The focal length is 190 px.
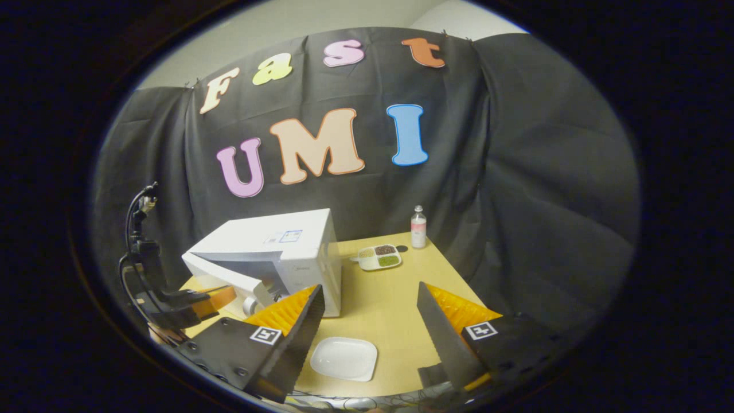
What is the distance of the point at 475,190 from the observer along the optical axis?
797 mm

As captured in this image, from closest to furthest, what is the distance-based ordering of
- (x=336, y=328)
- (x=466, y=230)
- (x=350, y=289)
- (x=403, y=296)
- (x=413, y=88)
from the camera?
(x=336, y=328) < (x=403, y=296) < (x=350, y=289) < (x=413, y=88) < (x=466, y=230)

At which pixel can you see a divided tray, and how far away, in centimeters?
[378, 257], 68.8 centimeters

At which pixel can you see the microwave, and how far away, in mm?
(275,246), 365 mm

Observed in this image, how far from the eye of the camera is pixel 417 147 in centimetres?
71.9

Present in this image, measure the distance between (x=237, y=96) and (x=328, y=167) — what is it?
66.2 cm

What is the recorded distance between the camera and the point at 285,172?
72.6cm

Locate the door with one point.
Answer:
(229, 275)

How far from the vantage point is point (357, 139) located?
69.2 cm

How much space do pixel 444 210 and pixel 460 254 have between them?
333mm

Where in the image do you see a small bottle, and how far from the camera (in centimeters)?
[418,227], 68.6 centimeters

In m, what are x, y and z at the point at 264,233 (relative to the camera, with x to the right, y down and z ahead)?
(-0.276, 0.068, 0.436)

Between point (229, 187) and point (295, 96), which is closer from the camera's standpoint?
point (295, 96)

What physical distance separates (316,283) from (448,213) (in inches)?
29.05

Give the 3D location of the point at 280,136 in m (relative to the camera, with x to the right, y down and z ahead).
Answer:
(-0.370, -0.363, 0.656)

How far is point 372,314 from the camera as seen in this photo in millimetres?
427

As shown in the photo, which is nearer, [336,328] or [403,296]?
[336,328]

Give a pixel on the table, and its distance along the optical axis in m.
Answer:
(395, 287), 0.525 m

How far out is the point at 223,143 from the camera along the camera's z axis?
24.96 inches

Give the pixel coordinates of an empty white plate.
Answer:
(344, 358)

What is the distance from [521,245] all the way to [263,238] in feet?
3.081

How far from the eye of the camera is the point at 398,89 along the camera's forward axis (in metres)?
0.606

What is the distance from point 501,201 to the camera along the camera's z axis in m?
0.666
